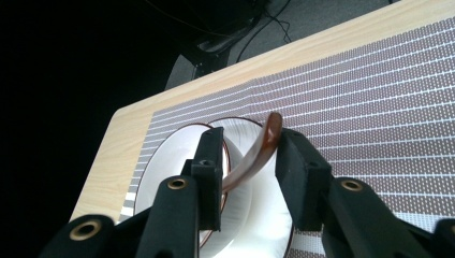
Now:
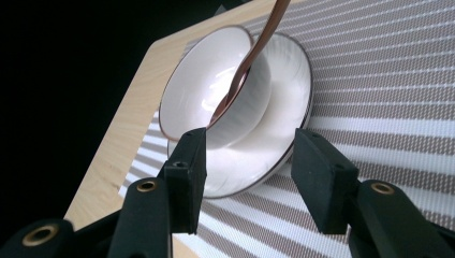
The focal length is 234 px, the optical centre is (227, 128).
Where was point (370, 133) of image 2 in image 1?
hidden
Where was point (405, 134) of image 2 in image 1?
hidden
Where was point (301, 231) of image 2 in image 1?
out of view
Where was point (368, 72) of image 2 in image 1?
[343, 160]
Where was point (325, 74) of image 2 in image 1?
hidden
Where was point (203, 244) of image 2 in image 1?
out of view
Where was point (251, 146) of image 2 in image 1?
[239, 246]
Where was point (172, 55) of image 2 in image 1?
[138, 126]
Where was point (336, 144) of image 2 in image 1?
hidden
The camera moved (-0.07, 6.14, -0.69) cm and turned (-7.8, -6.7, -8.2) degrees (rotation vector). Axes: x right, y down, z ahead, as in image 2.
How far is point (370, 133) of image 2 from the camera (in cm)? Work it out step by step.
Same point in image 1: hidden, so can't triangulate
Estimated depth ≈ 16.8 cm
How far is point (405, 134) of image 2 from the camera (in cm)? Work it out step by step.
Same point in image 1: hidden, so can't triangulate
Estimated depth ≈ 15.3 cm
